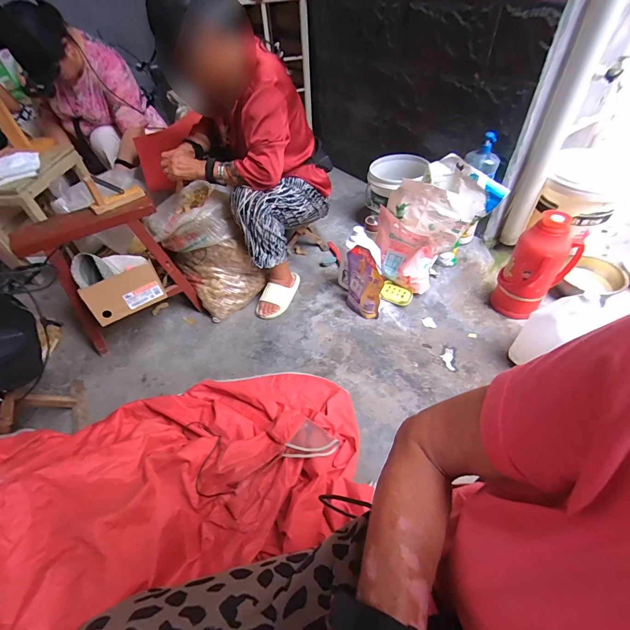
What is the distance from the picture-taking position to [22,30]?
3.854ft

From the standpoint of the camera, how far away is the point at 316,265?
4.881 feet

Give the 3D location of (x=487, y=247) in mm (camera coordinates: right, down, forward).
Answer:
(801, -316, 1561)

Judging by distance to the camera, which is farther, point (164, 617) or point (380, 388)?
point (380, 388)

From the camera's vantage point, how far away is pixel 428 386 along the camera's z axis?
1.076 meters

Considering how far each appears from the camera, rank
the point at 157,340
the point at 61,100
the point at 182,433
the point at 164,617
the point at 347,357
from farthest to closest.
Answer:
the point at 61,100
the point at 157,340
the point at 347,357
the point at 182,433
the point at 164,617

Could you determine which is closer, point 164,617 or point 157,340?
point 164,617

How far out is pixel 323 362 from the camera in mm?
1131

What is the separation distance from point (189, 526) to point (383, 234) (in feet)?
3.616

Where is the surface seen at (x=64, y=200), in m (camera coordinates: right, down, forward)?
(-0.919, -0.422, 1.234)

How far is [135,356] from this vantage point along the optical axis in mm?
1215

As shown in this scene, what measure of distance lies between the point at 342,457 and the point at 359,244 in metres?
0.675

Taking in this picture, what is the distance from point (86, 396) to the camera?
109.2cm

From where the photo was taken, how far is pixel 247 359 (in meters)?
1.159

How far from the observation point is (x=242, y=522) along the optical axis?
760 mm

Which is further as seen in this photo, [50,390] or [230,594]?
[50,390]

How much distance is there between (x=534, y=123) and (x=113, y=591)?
1.820 metres

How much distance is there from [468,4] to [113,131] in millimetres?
1469

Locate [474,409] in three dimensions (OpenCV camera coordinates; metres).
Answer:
(0.138, 0.082, 0.291)

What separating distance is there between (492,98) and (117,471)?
1623mm

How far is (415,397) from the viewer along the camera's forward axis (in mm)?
1016

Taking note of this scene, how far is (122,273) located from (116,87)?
93.6 centimetres

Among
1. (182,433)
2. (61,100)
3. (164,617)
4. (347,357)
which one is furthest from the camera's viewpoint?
(61,100)
